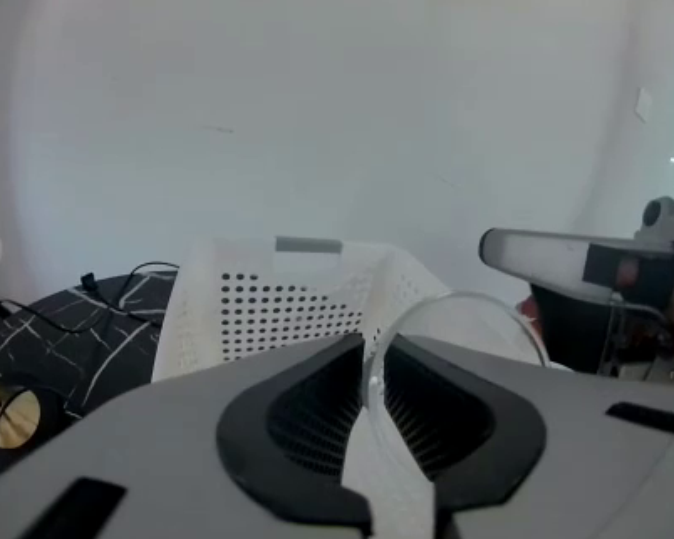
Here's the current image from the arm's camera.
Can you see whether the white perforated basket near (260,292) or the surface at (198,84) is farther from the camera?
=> surface at (198,84)
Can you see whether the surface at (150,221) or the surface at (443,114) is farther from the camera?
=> surface at (150,221)
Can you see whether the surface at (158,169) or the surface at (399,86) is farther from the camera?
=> surface at (158,169)
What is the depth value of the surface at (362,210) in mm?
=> 478
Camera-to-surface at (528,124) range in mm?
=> 375
